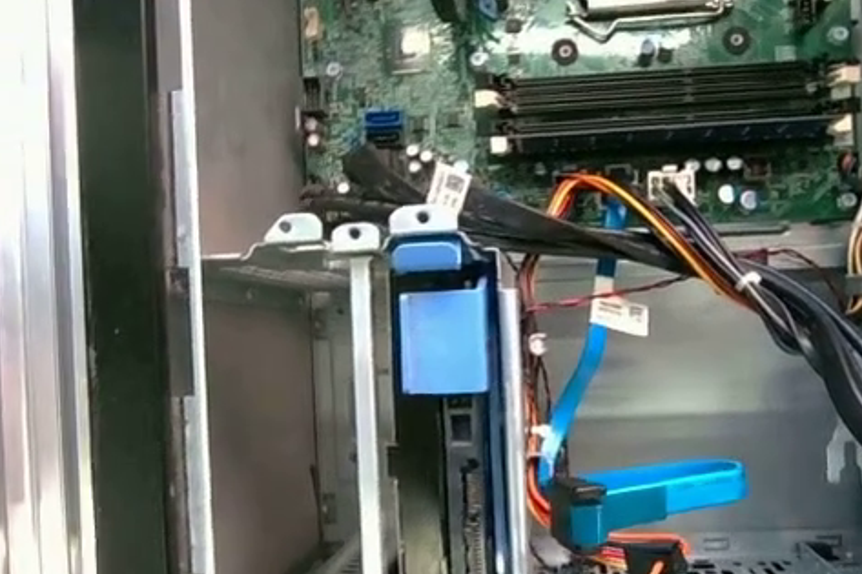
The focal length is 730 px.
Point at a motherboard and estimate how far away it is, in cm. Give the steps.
Location: (646, 37)
Edge pixels: (303, 56), (853, 56)
Size in the image = 853 − 303 = 550 px
Actual size ≈ 24.2 cm
Distance = focal length × actual size / size in the image = 730 × 24.2 / 550 = 32.1 cm
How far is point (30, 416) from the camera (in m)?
0.362
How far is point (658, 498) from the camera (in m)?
0.205
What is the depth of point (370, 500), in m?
0.188
